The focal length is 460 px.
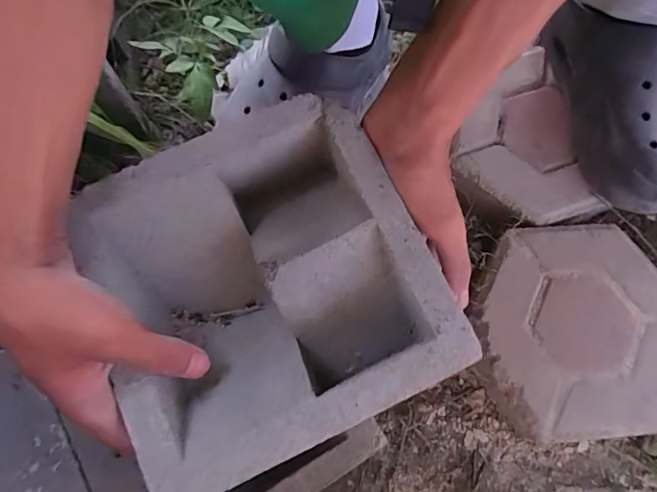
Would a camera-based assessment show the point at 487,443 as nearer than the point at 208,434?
No

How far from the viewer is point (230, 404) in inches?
10.62

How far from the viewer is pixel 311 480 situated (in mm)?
336

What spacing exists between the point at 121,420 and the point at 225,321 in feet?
0.304

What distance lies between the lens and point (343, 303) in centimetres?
29.7

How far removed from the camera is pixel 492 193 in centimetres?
47.0

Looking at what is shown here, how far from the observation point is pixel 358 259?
28.7 centimetres

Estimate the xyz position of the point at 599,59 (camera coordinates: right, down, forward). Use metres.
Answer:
(0.262, -0.180, 0.432)

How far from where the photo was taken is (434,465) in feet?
1.413

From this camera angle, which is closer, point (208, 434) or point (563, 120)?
point (208, 434)

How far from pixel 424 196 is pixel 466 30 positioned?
3.84 inches

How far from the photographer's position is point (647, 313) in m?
0.412

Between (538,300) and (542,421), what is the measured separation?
0.108m

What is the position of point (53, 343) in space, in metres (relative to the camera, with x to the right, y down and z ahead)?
(-0.136, 0.049, 0.236)

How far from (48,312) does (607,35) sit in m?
0.502

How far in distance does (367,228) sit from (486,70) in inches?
4.52

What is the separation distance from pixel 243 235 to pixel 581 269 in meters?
0.324

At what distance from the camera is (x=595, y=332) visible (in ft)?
1.346

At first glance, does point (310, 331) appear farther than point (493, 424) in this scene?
No

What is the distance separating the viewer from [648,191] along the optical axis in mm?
403

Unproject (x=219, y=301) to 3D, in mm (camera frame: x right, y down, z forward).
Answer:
(-78, 40, 334)

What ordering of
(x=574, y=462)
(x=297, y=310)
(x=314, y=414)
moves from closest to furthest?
(x=314, y=414)
(x=297, y=310)
(x=574, y=462)

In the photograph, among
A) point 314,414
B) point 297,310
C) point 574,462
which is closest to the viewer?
point 314,414
